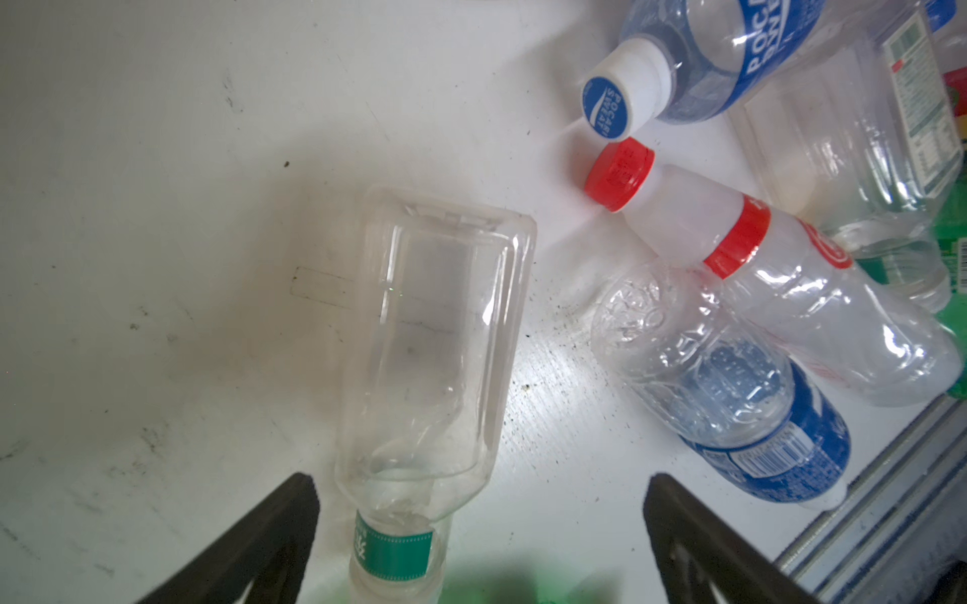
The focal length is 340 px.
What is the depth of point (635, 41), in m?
0.129
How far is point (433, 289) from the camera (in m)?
0.159
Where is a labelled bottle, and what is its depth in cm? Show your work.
Position in the image: (703, 368)
Edge pixels: (683, 439), (773, 345)
Size in the image = √((773 - 683)² + (439 - 345)²) = 130 px
Actual size ≈ 5.6 cm
Depth = focal length × actual size / size in the image = 340 × 5.6 / 130 = 14.6 cm
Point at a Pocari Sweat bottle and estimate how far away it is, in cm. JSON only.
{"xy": [696, 51], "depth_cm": 12.9}
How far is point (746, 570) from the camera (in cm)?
6.2
